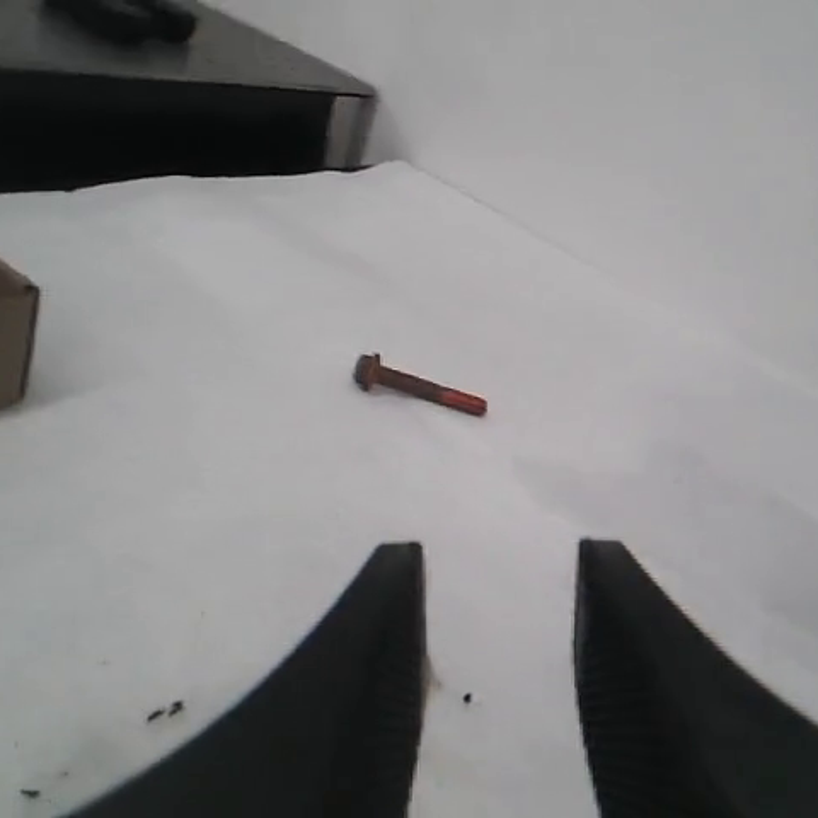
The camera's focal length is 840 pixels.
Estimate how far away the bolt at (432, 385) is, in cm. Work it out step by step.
Physical size ~ 7.1 cm
Edge pixels: (355, 368), (485, 398)
Size in pixels = sqrt((485 - 355)**2 + (398 - 368)**2) = 133 px
Depth = focal length * physical size / size in pixels = 840 * 7.1 / 133 = 44.8 cm
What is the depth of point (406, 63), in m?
0.80
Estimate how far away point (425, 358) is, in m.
0.48
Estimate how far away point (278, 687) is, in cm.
8.0
